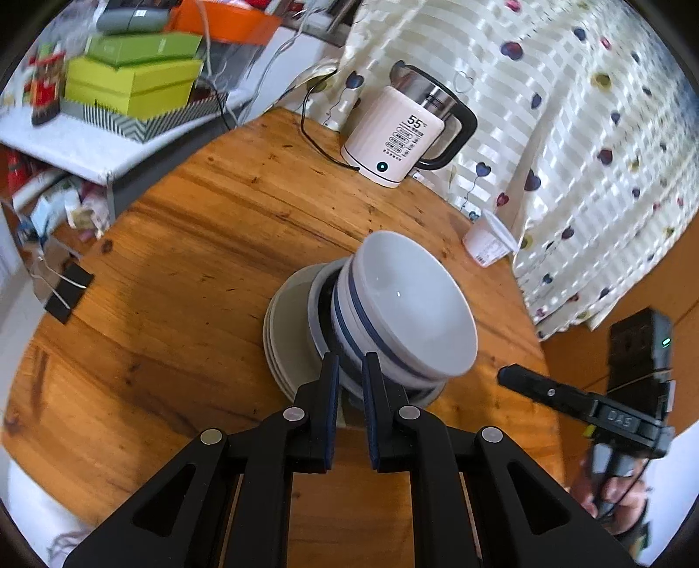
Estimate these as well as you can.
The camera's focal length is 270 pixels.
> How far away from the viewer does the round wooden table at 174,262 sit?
about 7.8 in
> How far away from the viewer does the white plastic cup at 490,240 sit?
about 19.4 in
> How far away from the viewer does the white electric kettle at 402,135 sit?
about 16.4 in
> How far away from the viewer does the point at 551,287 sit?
about 35.1 in
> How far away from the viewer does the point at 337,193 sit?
about 15.4 in
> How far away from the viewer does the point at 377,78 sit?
about 18.1 in
